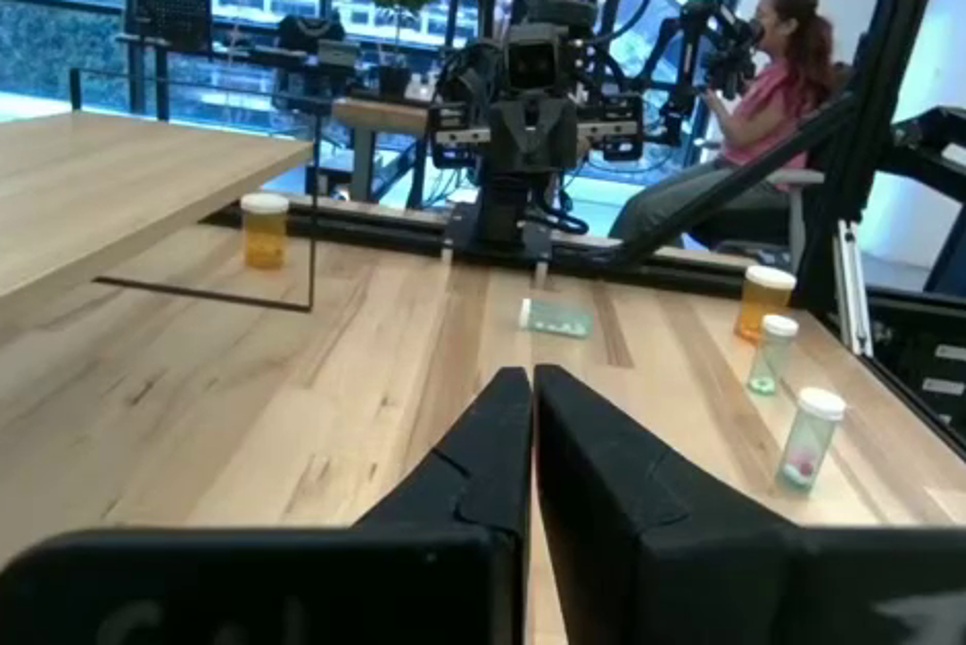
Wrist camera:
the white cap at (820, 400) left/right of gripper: right
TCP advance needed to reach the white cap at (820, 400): 26 cm
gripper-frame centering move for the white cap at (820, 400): right: 21 cm, then down: 15 cm
